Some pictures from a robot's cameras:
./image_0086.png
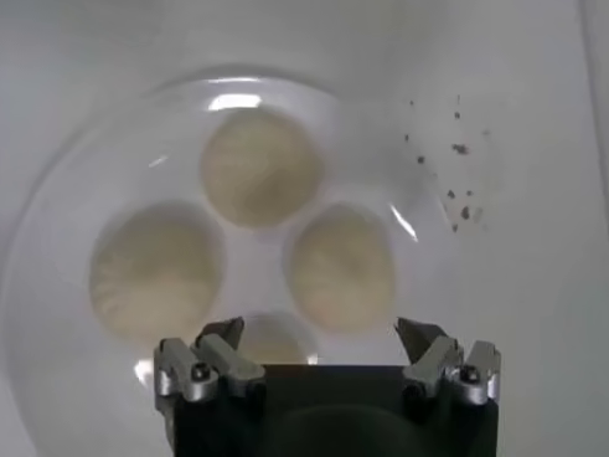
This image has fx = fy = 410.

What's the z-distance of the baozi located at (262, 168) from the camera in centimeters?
30.9 centimeters
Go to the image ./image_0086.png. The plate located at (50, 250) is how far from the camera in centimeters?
26.7 centimeters
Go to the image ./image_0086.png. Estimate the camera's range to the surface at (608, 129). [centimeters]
38.9 centimeters
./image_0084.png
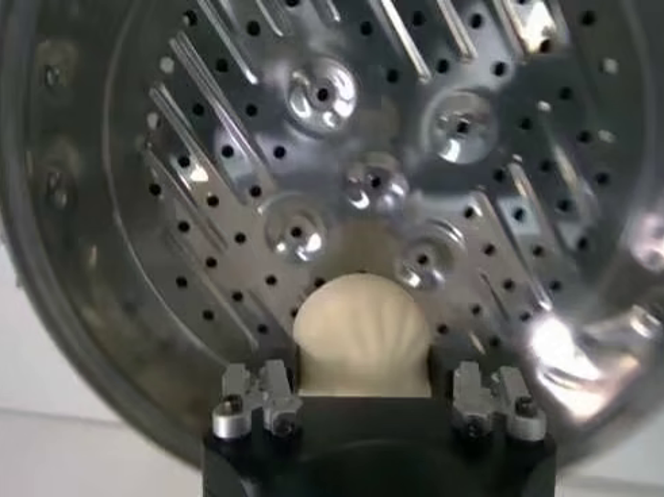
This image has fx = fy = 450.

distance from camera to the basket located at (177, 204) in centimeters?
25.1 centimeters
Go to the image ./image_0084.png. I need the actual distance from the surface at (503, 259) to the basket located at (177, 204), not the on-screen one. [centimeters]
18.6 centimeters
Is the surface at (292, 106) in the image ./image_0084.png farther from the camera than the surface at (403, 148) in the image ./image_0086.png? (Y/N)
N
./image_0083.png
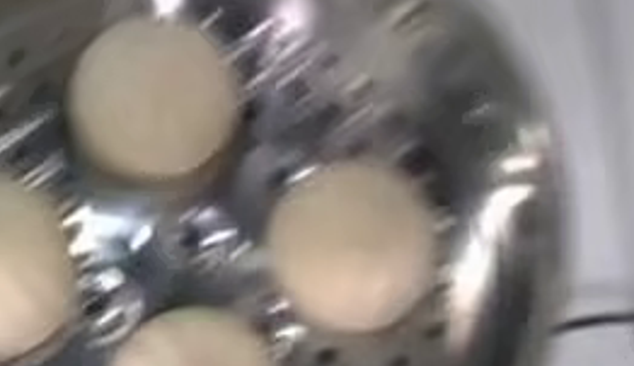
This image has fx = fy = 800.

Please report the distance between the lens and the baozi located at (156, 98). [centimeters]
35.7 centimeters
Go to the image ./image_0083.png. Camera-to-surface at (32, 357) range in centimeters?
33.4 centimeters
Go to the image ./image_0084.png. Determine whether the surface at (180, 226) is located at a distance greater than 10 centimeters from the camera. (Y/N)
Y
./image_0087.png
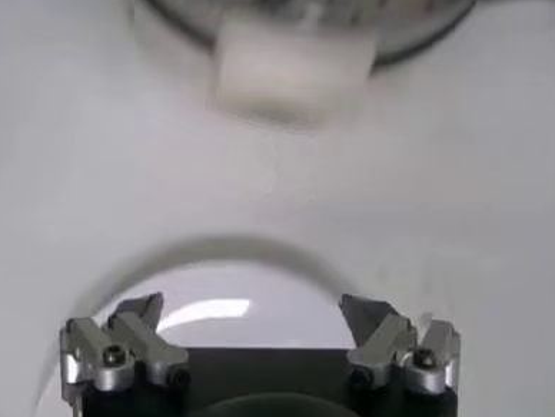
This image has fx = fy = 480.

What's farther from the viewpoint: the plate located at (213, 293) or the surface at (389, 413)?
the plate located at (213, 293)
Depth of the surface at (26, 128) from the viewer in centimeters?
39.6 centimeters
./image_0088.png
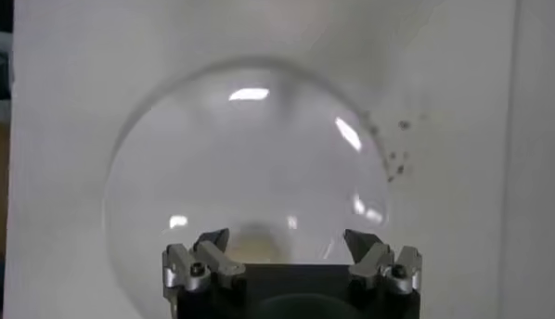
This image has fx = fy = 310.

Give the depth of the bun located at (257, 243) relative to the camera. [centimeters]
35.2 centimeters
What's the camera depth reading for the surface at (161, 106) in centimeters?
32.2 centimeters
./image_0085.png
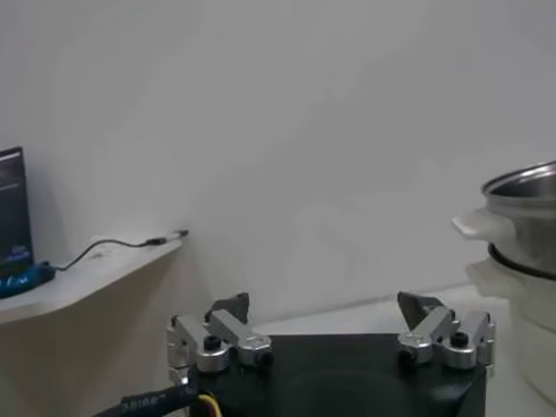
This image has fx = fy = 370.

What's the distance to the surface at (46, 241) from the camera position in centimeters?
83.5 centimeters
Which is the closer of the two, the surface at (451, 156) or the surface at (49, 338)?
the surface at (451, 156)
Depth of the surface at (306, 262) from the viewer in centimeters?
73.4 centimeters
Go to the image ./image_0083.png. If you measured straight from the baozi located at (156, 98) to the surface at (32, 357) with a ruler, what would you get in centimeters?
12.4 centimeters
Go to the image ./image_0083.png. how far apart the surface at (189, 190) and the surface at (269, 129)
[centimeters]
5.1 centimeters
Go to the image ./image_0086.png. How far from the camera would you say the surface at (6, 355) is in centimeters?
26.0 centimeters
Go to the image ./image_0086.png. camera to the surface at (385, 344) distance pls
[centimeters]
31.9 centimeters
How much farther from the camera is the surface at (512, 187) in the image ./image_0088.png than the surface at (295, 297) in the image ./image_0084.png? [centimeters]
14.0 centimeters
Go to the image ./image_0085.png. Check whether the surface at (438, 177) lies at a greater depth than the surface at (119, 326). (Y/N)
N
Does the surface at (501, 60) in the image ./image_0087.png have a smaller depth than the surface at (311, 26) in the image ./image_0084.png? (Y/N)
N
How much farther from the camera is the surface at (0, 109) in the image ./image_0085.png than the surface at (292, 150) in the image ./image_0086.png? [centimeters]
49.8 centimeters
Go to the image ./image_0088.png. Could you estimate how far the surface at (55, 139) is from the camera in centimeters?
31.8 centimeters
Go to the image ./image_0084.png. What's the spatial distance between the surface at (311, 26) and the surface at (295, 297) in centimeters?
14.6 centimeters
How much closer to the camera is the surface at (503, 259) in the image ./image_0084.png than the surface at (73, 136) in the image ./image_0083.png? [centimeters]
12.4 centimeters
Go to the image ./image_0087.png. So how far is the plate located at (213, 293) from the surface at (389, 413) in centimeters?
27.8 centimeters
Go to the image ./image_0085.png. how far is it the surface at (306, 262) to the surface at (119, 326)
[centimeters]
43.9 centimeters
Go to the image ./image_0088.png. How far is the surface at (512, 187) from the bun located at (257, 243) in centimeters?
34.5 centimeters
